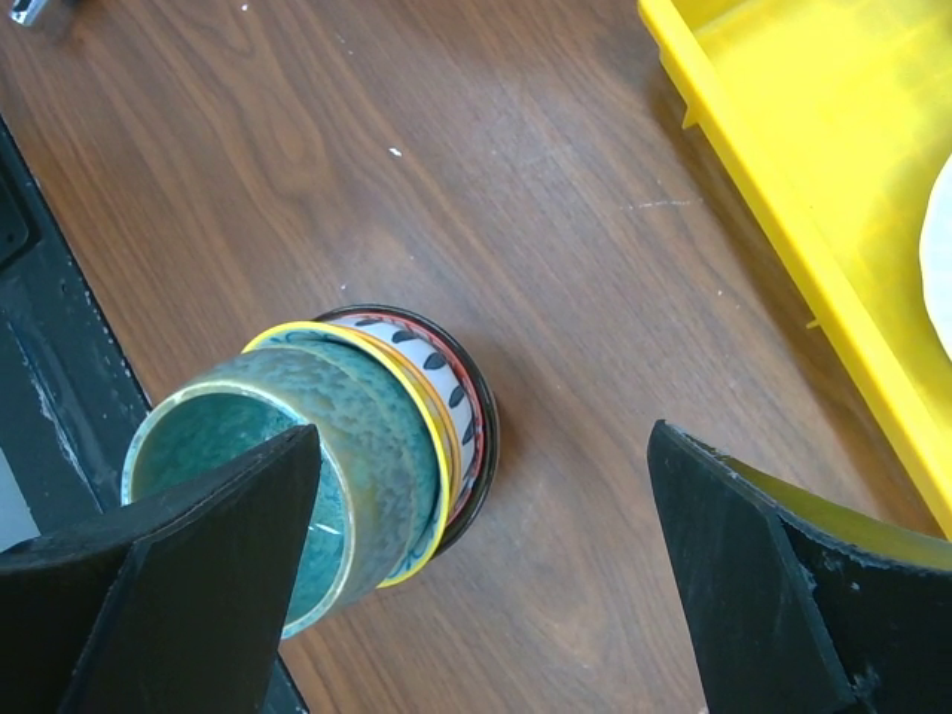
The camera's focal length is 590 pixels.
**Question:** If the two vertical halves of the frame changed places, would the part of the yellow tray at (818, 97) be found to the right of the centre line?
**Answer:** no

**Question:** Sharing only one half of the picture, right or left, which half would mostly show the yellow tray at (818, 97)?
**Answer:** right

